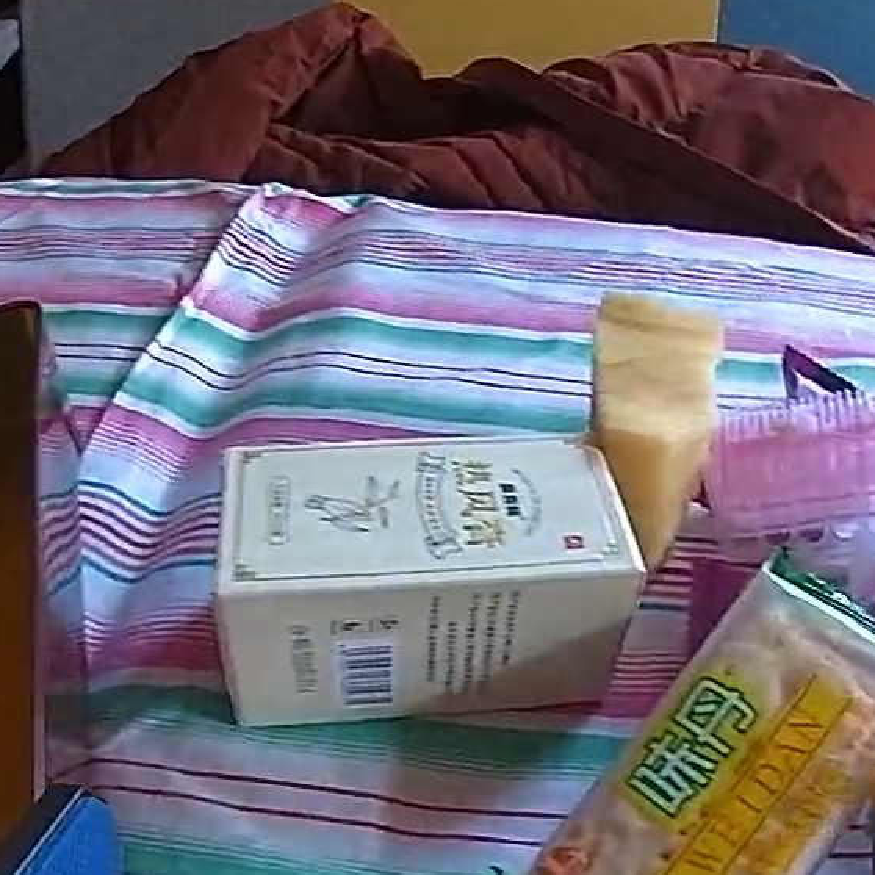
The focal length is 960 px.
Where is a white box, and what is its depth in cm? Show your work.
Location: (426, 578)
Edges: (214, 588), (643, 569)
Span in pixels = sqrt((643 - 214)^2 + (588 - 569)^2) = 429 px
True span ≈ 9.7 cm
Distance from the camera = focal length * true span / span in pixels = 960 * 9.7 / 429 = 21.7 cm
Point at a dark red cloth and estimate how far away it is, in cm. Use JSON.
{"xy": [598, 140], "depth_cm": 53.0}
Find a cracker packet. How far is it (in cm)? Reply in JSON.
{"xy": [723, 797], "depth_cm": 19.5}
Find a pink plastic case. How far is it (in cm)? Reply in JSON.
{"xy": [817, 453], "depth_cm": 25.0}
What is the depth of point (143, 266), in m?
0.41
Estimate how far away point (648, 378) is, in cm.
26.4
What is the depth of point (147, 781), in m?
0.22
